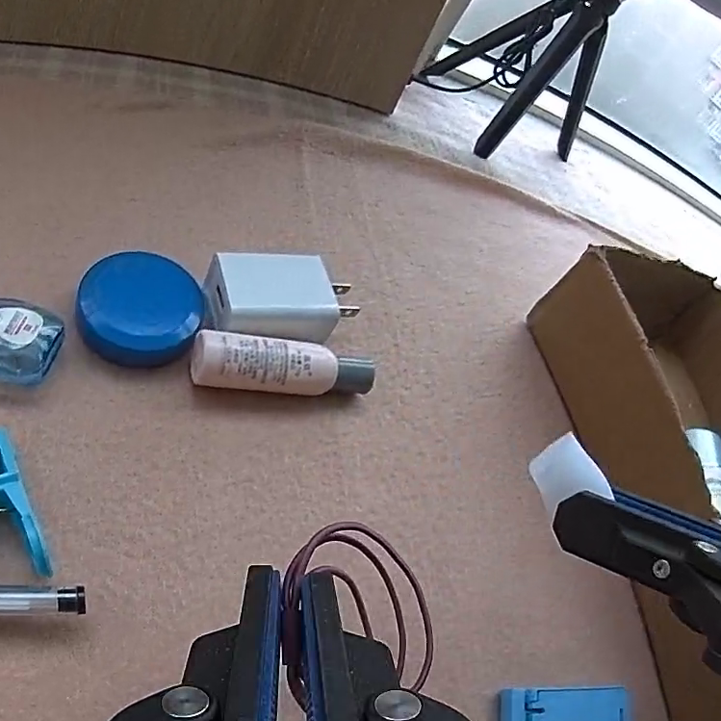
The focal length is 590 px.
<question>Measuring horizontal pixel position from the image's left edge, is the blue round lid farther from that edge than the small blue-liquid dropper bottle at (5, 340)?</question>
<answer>yes</answer>
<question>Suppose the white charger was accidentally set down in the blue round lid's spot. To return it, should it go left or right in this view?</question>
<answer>right</answer>
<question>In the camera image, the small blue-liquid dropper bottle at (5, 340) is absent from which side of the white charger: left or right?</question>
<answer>right</answer>
